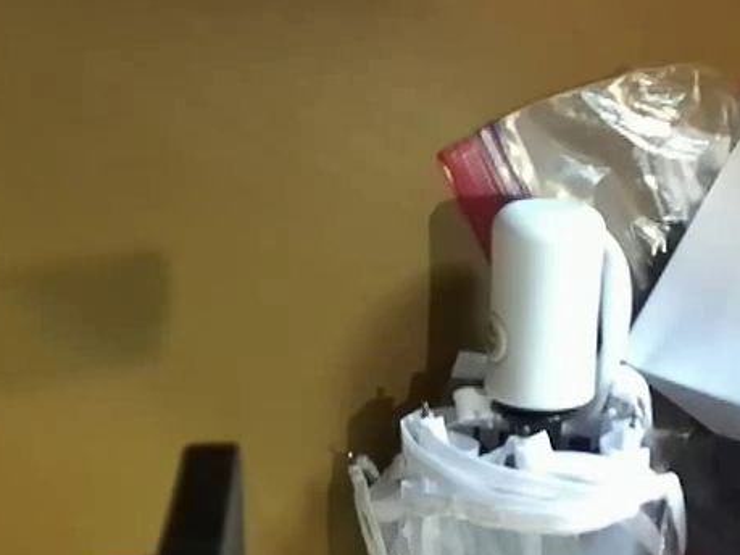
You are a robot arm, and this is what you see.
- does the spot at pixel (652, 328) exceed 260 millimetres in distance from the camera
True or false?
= true
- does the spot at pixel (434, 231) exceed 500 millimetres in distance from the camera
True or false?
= false
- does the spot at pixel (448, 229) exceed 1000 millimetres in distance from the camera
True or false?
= false
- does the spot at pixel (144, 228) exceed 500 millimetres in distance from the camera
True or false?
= false
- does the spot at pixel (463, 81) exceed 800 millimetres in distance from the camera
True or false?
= false
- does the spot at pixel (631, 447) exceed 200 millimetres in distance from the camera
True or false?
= true
